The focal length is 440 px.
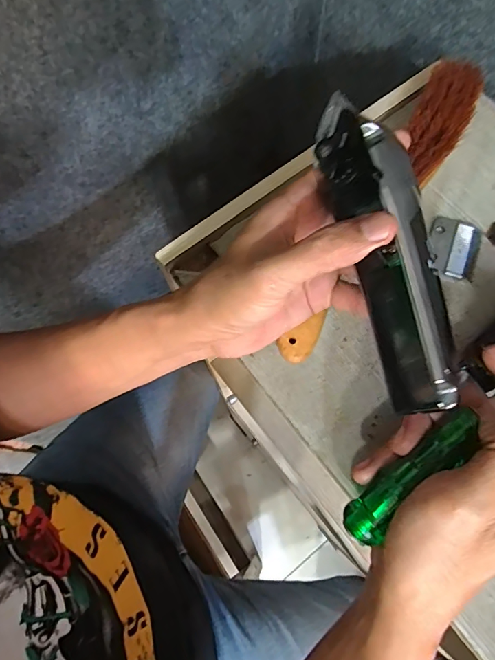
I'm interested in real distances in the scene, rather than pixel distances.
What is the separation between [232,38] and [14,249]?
366mm

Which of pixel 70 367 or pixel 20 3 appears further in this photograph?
pixel 20 3

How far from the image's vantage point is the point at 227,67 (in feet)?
1.82

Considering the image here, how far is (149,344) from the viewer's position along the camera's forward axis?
28.9 centimetres

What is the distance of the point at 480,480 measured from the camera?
0.633ft

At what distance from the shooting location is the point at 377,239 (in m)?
0.21

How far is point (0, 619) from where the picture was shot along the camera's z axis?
24.7 cm

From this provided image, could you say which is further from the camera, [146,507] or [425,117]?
[146,507]

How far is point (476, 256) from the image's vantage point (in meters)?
0.33

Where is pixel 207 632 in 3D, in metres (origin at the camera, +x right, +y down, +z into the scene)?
(-0.047, 0.358, 0.522)

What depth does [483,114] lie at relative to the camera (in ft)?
1.20

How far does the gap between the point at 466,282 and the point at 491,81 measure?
212 millimetres

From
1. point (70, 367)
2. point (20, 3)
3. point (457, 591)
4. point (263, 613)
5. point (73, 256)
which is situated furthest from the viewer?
point (73, 256)

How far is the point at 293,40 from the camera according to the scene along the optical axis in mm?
591

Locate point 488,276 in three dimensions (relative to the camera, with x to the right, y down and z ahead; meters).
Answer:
(0.177, -0.040, 0.324)

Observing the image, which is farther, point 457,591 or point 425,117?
point 425,117

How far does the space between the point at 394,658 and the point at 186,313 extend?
0.21m

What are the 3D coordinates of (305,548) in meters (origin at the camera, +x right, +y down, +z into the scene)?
(0.142, 0.534, 1.078)

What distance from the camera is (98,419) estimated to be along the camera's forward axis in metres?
0.61

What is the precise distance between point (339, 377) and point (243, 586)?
431mm

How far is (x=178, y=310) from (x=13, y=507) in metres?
0.18

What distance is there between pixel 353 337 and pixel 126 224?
0.45 meters

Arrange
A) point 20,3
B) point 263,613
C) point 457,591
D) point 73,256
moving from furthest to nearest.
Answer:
point 73,256, point 263,613, point 20,3, point 457,591
